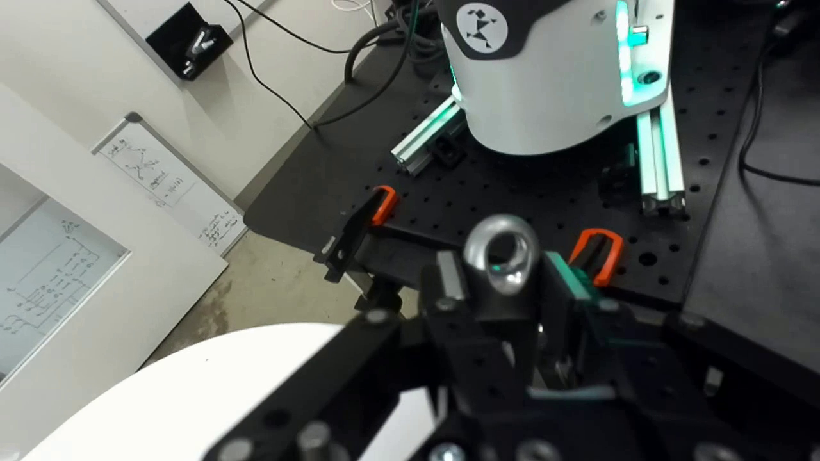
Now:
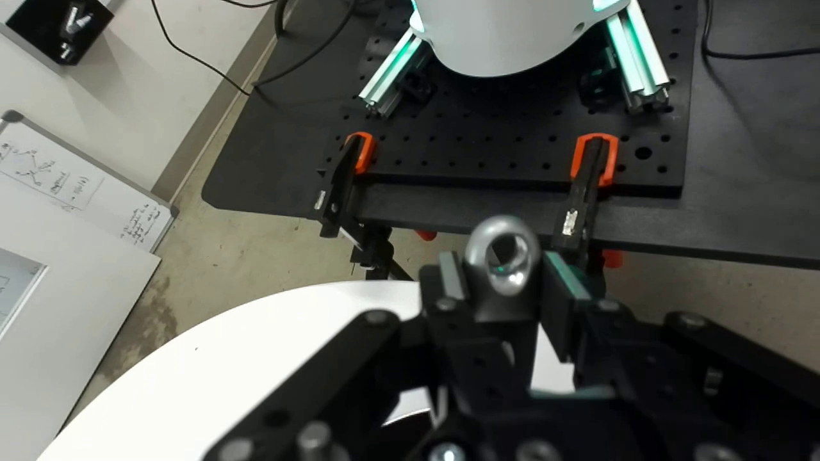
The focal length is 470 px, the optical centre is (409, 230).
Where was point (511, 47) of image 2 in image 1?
[532, 130]
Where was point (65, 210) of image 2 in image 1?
[157, 205]
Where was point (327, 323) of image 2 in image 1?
hidden
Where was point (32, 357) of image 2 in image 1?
[100, 330]
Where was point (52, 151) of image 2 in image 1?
[159, 152]
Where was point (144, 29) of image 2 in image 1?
[258, 57]
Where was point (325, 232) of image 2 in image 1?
[330, 275]
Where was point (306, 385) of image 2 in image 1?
on the gripper
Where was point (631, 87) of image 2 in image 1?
[644, 189]
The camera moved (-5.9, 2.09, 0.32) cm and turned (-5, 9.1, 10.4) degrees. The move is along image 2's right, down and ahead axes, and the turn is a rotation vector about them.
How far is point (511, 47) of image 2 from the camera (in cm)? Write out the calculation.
In image 1: (532, 130)
Lens distortion: small
Without the rotation = (532, 130) rotated by (5, -9.1, -10.4) degrees = (434, 75)
Shift in x = 434 - 511 = -77 px
Pixels from centre = 434 - 409 = 25 px
Depth = (focal length * move right - pixels from centre * move ahead) / shift = (470 * (-5.9) - 25 * 0.32) / (-77) = (-2773 - 8) / (-77) = -2781 / (-77) = 36.1 cm
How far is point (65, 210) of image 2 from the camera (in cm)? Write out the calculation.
In image 1: (157, 205)
Lens distortion: small
Without the rotation = (157, 205) rotated by (5, -9.1, -10.4) degrees = (45, 217)
Shift in x = 45 - 65 = -20 px
Pixels from centre = 45 - 409 = -364 px
Depth = (focal length * move right - pixels from centre * move ahead) / shift = (470 * (-5.9) - (-364) * 0.32) / (-20) = (-2773 - (-116.48)) / (-20) = -2656.52 / (-20) = 132.8 cm
